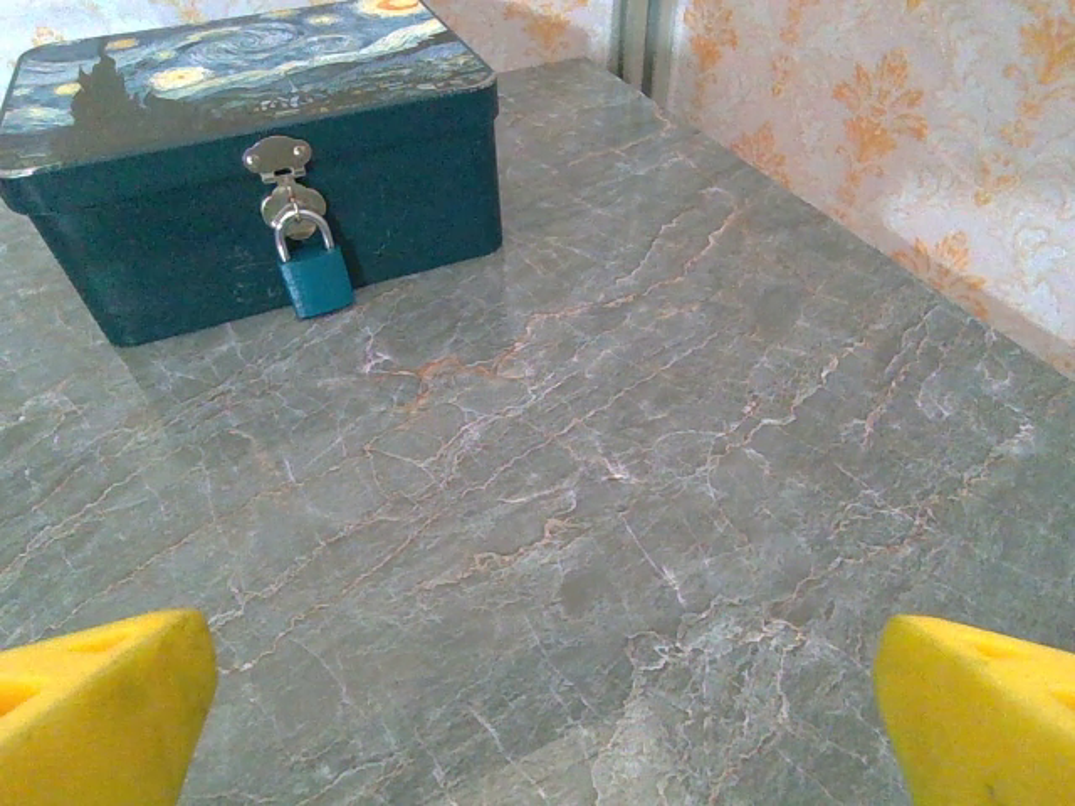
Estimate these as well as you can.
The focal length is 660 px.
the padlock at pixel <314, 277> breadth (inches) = 1
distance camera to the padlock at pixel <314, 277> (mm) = 257
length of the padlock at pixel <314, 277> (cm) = 4
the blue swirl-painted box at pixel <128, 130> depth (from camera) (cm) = 22
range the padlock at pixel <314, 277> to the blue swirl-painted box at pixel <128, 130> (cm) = 8
